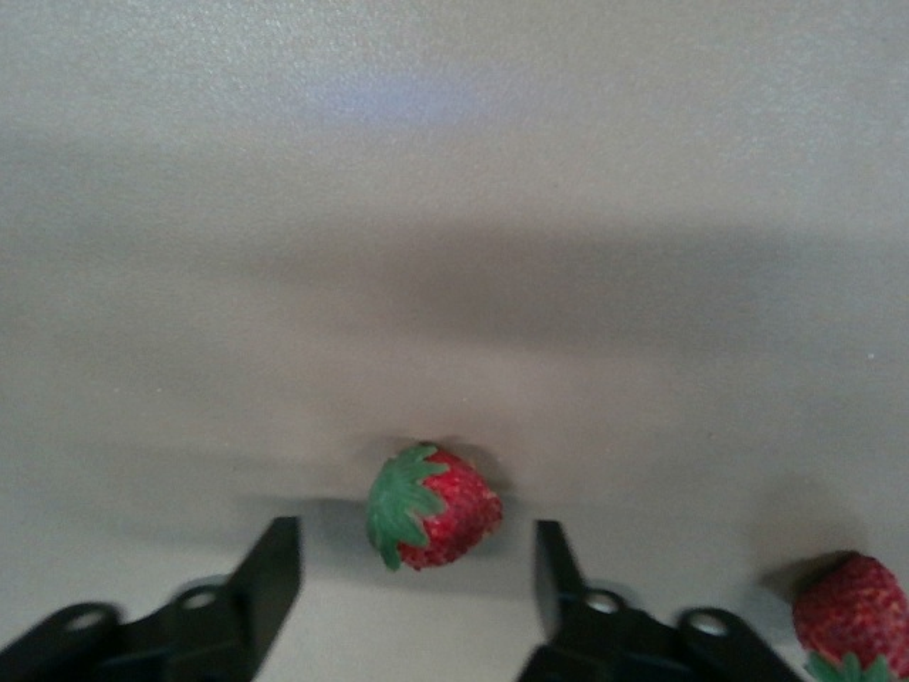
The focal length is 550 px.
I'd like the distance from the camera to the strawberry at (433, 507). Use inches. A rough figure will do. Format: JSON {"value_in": 5}
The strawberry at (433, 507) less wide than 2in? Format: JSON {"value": true}
